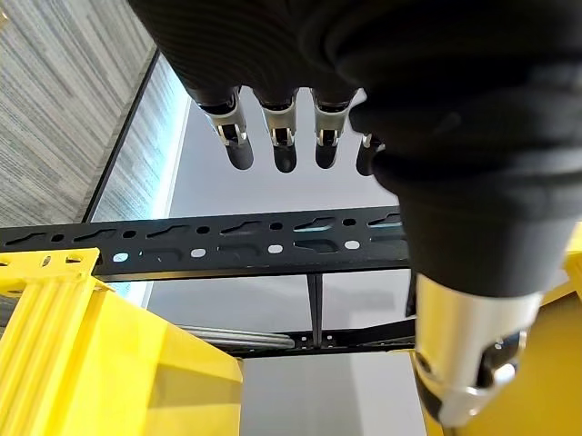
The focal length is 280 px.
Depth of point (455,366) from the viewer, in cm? about 7.1 cm
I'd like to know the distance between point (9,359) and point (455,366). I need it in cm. about 24.2 cm
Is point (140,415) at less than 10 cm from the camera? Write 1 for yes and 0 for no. 0
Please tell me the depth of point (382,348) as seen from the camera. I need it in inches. about 23.7 in
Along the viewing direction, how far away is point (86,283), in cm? about 19.8 cm
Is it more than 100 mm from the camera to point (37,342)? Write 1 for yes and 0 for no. 1
